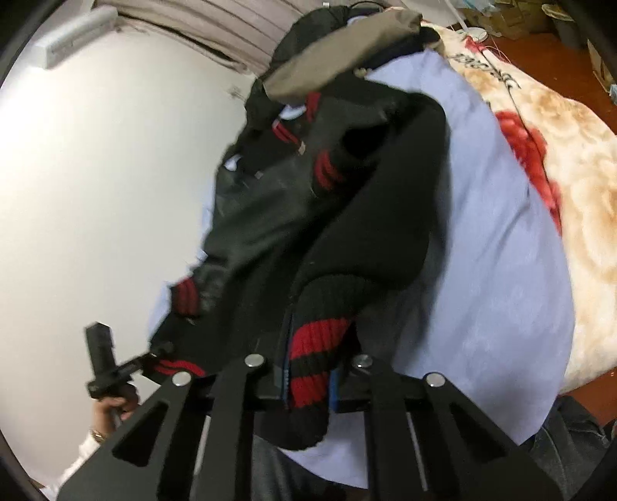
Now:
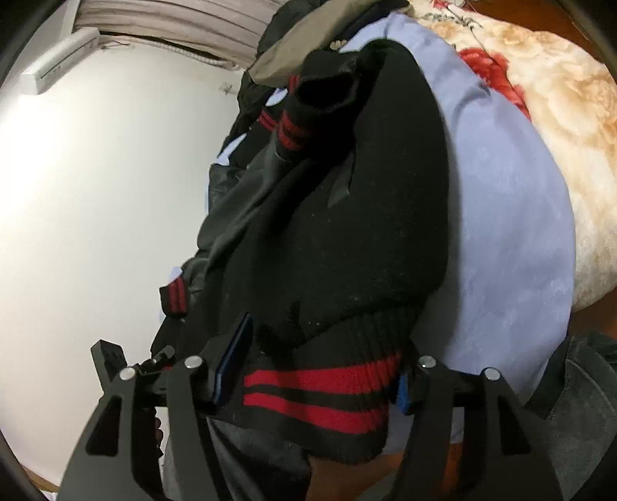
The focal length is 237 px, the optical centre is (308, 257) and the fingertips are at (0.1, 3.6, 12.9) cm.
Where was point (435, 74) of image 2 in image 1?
[483, 164]
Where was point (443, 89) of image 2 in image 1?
[491, 187]
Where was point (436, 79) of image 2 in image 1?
[485, 174]
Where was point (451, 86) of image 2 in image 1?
[499, 183]
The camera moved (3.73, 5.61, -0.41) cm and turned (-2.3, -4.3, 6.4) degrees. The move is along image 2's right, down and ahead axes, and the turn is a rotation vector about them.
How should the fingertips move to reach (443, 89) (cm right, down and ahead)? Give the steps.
Same point in image 1: (491, 187)
Lens distortion: too large to triangulate
Depth by eye ≈ 11.7 cm
Right of the camera ≈ 9.7 cm
Down from the camera ≈ -12.0 cm
Offset = (right, down, depth) - fingertips = (9.7, -12.0, 11.7) - (0.1, 3.6, 12.9) = (9.6, -15.6, -1.2) cm
Between the fingers? no
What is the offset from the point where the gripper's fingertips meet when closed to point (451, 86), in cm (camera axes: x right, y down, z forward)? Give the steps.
Same point in image 1: (499, 183)
Lens distortion: too large to triangulate
Depth by eye ≈ 11.4 cm
Right of the camera ≈ 10.4 cm
Down from the camera ≈ -12.5 cm
Offset = (right, down, depth) - fingertips = (10.4, -12.5, 11.4) - (0.1, 3.6, 12.9) = (10.3, -16.1, -1.5) cm
Between the fingers? no
